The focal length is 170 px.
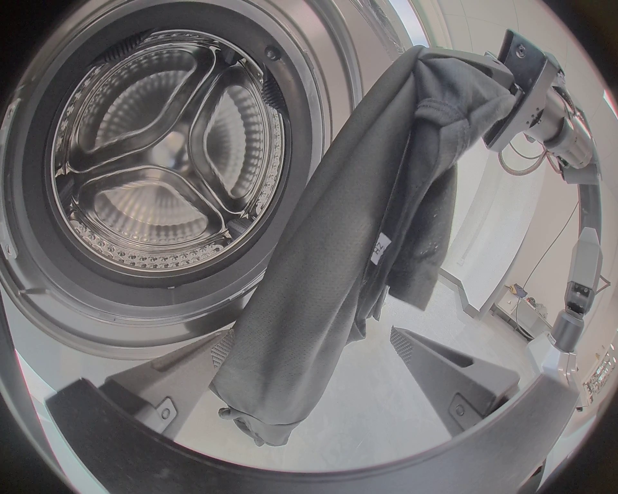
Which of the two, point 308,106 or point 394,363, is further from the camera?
point 394,363

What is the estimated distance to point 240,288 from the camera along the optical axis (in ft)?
0.688

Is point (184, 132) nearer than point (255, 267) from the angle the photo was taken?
No

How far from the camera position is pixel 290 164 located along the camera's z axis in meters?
0.221

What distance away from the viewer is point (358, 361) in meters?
0.523

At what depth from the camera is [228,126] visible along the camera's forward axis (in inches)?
12.98

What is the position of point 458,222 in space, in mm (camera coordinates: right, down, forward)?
(1845, -302, 1617)

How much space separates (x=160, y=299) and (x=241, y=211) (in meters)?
0.364

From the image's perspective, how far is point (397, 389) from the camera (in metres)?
0.433

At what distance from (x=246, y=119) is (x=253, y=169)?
142 mm

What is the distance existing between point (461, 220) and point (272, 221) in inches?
93.19

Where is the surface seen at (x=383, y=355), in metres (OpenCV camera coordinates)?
(0.309, 0.446, 0.574)

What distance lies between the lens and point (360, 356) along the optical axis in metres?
0.545

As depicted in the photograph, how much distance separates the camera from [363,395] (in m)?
0.402

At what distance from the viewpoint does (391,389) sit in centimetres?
43.1

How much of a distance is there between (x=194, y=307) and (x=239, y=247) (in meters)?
0.114

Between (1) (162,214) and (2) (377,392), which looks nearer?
(1) (162,214)

